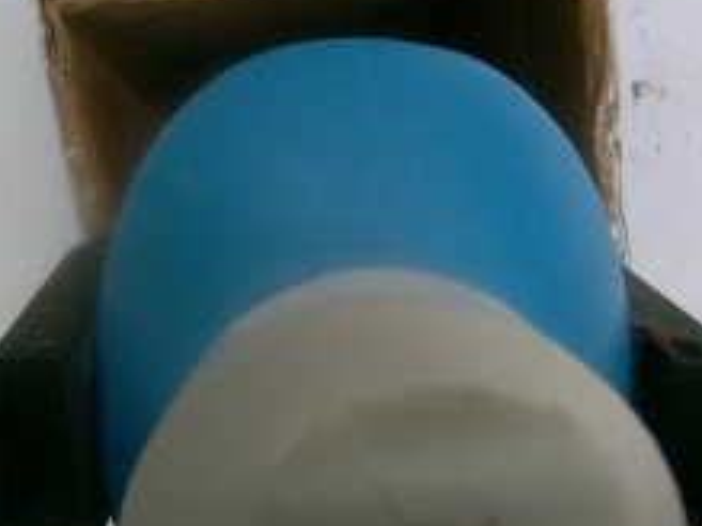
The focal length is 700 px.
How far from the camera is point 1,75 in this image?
0.28 metres

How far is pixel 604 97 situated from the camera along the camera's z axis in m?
0.13

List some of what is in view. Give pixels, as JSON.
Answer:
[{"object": "blue bottle", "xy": [354, 219]}]

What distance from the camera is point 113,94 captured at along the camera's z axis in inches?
5.77

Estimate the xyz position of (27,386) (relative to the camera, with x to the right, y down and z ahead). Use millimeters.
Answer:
(-38, 14, 77)

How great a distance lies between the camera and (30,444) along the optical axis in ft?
0.26

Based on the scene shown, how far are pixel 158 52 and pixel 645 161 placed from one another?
204mm

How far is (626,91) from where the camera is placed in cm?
28.9

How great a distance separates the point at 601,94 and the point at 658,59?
0.596ft

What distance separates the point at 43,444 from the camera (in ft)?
0.26

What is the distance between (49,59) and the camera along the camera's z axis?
120 mm

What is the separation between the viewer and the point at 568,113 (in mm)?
142

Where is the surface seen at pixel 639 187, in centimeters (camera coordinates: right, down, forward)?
(11.5, -3.1, 29.5)
